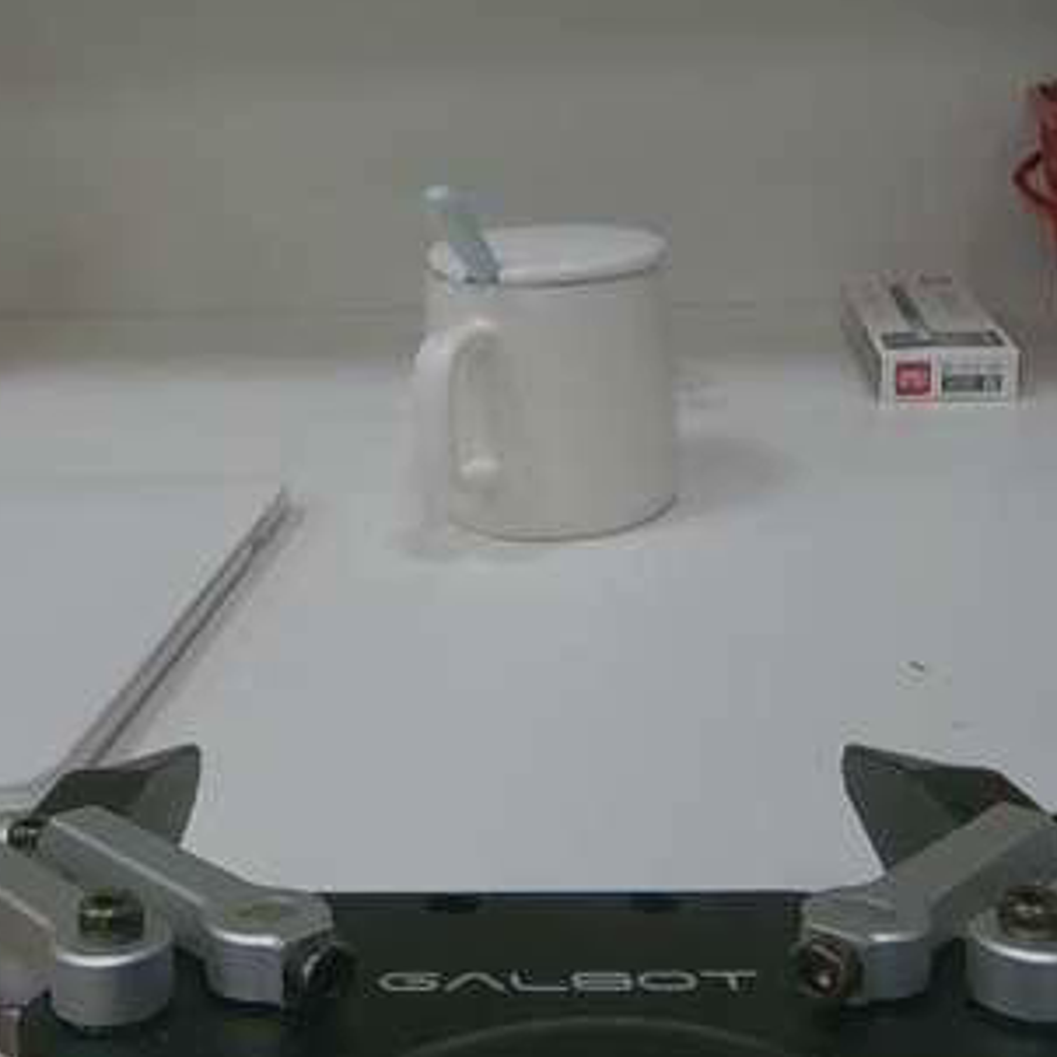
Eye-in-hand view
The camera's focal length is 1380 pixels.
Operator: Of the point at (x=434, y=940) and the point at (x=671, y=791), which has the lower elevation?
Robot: point at (x=671, y=791)
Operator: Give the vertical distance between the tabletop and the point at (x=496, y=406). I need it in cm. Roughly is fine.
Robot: 5
